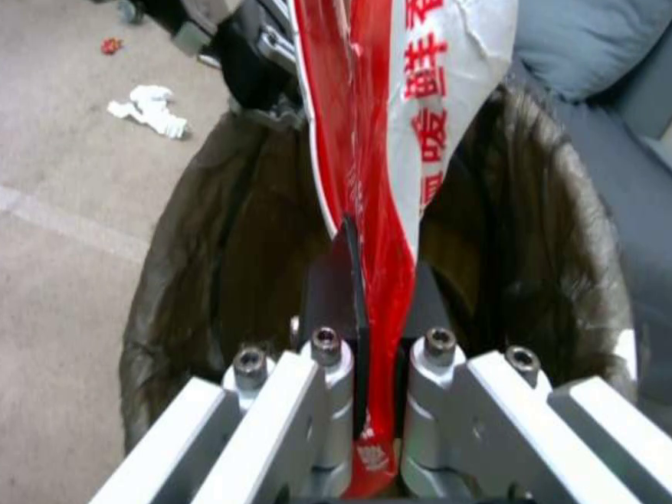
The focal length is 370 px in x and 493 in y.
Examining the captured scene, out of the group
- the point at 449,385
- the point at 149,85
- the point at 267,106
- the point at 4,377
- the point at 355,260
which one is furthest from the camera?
the point at 149,85

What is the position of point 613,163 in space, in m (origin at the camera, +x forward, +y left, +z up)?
(0.755, -0.555, 0.133)

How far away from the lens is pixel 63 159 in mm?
805

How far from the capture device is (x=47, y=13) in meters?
1.203

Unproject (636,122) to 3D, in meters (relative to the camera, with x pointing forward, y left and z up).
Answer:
(1.025, -0.815, 0.264)

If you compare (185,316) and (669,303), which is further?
(669,303)

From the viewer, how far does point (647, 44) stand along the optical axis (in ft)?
3.080

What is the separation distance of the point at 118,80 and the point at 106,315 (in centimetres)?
67.5

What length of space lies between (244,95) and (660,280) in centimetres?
65.4

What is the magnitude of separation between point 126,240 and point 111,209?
0.079 metres

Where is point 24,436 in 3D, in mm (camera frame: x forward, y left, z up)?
(473, 397, -177)

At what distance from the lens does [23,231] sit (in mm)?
665

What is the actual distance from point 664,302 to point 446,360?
0.685 meters

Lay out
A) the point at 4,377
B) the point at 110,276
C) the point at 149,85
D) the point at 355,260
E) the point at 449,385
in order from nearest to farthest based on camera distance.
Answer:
the point at 449,385
the point at 355,260
the point at 4,377
the point at 110,276
the point at 149,85

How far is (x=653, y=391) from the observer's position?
2.191ft

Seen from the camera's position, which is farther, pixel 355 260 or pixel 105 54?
pixel 105 54

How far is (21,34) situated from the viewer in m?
1.088

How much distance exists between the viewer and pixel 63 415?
498mm

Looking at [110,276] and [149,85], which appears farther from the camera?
[149,85]

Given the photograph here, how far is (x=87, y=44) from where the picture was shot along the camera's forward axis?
45.17 inches

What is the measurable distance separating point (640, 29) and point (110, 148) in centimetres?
129.8

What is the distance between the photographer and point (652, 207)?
0.665 m

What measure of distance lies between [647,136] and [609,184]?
514mm
